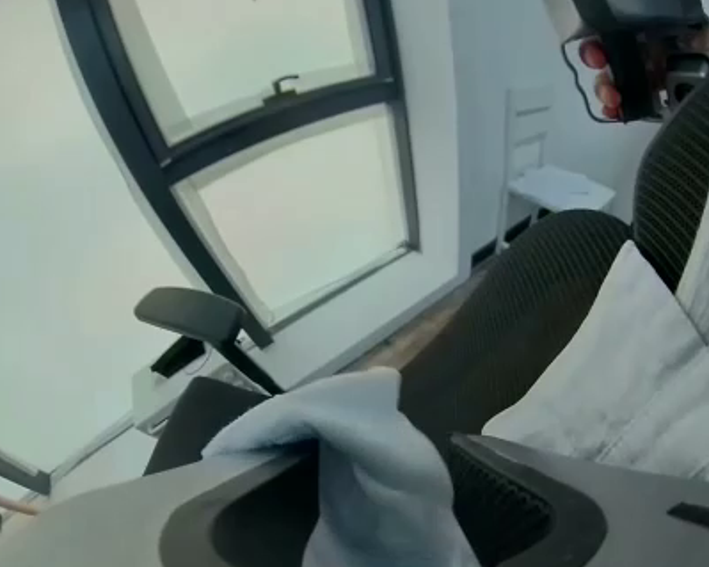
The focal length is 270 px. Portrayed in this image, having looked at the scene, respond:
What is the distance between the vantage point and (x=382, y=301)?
48.25 inches

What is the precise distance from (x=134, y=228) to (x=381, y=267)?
1.073 m

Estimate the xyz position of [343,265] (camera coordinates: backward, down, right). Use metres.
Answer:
(-1.312, -0.088, -0.052)

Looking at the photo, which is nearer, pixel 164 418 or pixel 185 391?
pixel 185 391

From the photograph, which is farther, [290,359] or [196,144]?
[290,359]

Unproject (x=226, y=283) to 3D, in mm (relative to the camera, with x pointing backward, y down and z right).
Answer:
(-936, -4, -465)

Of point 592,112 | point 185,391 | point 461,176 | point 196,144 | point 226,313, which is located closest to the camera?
point 226,313

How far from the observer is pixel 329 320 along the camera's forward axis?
1.208 m

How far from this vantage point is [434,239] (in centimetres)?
123.6

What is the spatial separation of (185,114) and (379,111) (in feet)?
2.298

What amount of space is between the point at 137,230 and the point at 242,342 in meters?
0.626

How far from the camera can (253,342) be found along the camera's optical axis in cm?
111.8

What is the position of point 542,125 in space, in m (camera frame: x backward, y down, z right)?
(-1.023, -0.780, 0.880)

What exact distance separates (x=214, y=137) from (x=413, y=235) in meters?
0.991

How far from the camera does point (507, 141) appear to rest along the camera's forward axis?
97.0 cm

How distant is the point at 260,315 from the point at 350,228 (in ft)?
1.835

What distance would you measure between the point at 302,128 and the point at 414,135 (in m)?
0.433

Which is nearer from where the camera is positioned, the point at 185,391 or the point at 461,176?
the point at 185,391

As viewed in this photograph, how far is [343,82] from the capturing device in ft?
2.775

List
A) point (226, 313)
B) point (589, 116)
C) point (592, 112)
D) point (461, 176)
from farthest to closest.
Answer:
1. point (589, 116)
2. point (592, 112)
3. point (461, 176)
4. point (226, 313)

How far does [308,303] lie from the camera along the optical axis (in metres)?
1.270

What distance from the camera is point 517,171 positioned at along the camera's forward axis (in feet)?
3.577

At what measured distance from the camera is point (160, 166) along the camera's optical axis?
668 mm
